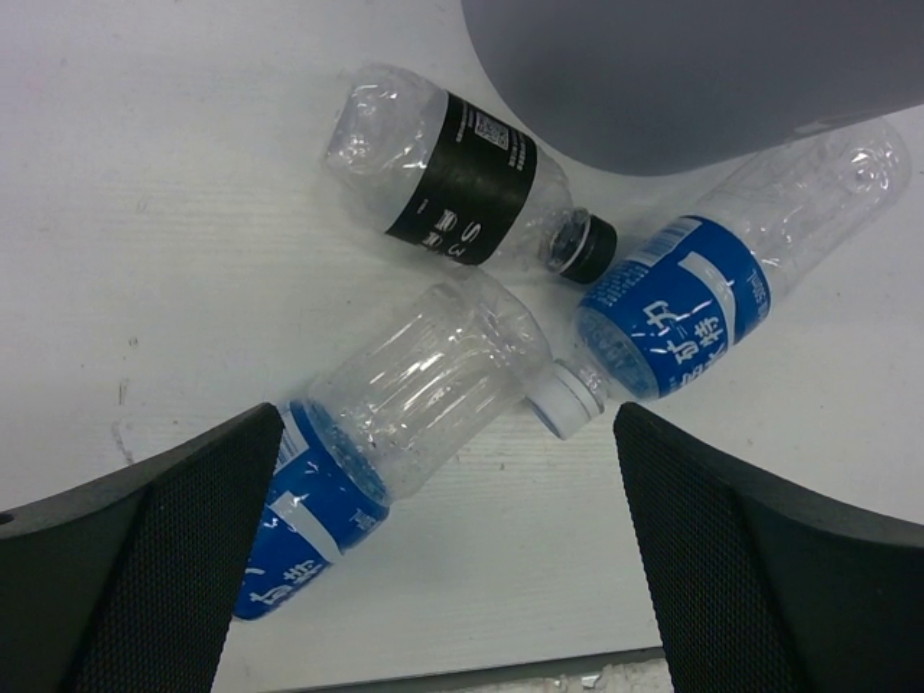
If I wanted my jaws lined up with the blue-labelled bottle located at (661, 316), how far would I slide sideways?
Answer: 8.9 centimetres right.
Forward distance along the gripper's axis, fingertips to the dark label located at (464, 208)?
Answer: Something like 10.7 centimetres.
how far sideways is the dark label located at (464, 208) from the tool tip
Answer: I'd say 0.6 centimetres right.
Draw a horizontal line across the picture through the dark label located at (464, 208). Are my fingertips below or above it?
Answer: The fingertips appear below the dark label located at (464, 208) in the picture.
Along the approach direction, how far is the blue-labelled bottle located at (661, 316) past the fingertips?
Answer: Still 8.8 centimetres.
